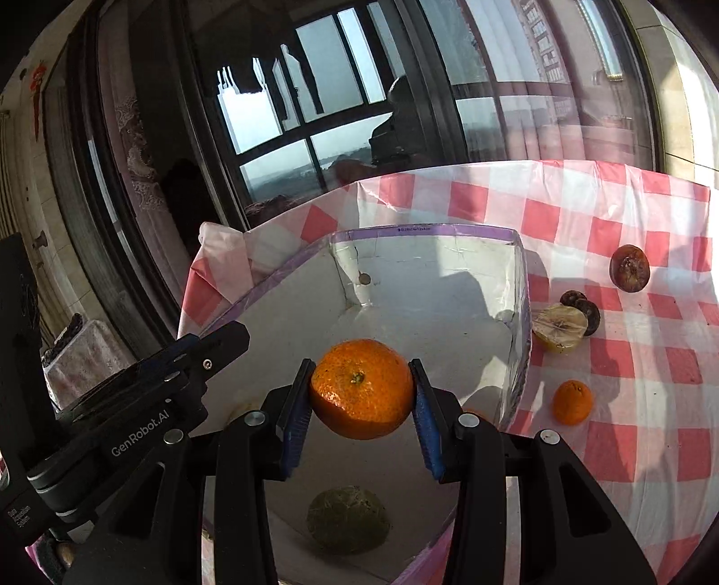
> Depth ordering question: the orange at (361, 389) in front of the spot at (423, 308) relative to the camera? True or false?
True
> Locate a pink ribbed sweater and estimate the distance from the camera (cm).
This image doesn't seem to have a pink ribbed sweater in it.
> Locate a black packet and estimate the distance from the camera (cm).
This image doesn't seem to have a black packet in it.
